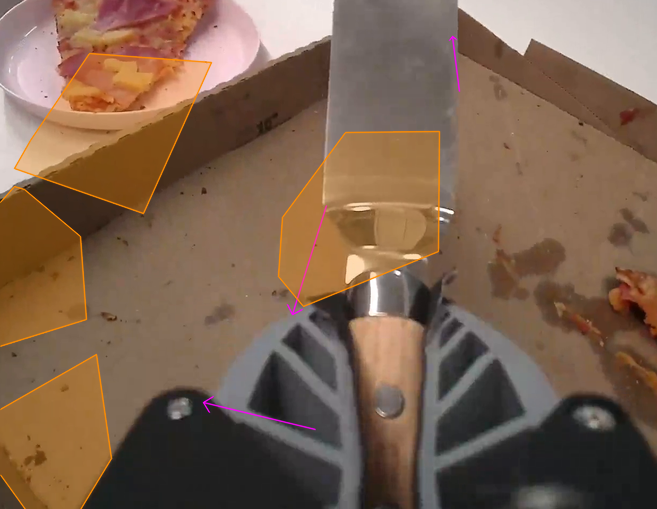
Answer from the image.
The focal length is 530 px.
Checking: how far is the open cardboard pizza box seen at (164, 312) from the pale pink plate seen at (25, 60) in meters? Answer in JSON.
{"value_m": 0.230}
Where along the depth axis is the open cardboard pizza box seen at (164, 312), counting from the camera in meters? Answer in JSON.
{"value_m": 0.248}
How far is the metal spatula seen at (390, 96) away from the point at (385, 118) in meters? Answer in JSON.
{"value_m": 0.006}
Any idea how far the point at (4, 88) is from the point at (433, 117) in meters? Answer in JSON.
{"value_m": 0.285}
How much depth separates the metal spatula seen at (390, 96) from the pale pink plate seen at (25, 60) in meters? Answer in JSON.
{"value_m": 0.214}
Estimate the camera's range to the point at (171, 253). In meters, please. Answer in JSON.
{"value_m": 0.268}
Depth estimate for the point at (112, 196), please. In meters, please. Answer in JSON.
{"value_m": 0.266}
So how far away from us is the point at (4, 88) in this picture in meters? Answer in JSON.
{"value_m": 0.296}
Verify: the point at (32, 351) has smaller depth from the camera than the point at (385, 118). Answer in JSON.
{"value": false}
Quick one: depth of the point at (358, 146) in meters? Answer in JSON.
{"value_m": 0.129}
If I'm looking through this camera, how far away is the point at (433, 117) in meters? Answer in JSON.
{"value_m": 0.128}
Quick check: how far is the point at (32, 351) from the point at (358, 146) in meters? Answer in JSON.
{"value_m": 0.182}
